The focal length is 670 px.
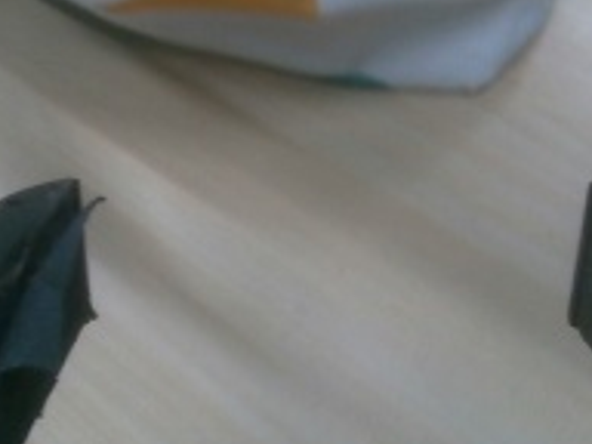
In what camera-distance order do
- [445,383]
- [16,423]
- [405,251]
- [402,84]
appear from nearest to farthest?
[16,423], [445,383], [405,251], [402,84]

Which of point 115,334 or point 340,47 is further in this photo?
point 340,47

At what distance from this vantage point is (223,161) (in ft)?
0.710

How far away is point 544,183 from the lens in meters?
0.210

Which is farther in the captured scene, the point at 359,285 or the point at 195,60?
the point at 195,60

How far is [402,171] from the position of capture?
0.214m

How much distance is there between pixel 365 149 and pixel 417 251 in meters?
0.041

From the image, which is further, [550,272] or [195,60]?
[195,60]

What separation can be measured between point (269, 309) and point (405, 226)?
4.8 cm

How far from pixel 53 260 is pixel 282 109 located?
0.513ft

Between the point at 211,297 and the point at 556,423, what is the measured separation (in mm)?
93

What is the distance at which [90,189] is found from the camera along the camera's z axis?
21.1 cm

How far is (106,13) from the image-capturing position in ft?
0.685

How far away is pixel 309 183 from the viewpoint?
21.1cm

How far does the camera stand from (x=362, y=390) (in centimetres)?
17.4

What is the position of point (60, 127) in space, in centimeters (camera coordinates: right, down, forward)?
(-8.1, -3.2, 22.5)

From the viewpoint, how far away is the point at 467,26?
0.700 feet

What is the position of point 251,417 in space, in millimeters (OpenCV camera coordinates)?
(-11, 48, 170)

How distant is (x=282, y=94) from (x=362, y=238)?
2.53 inches

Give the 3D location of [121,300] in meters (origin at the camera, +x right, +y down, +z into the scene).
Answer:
(-0.049, 0.022, 0.188)

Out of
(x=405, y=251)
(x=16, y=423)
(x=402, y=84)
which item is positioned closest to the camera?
(x=16, y=423)

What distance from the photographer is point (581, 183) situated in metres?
0.210

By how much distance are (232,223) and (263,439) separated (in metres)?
0.064
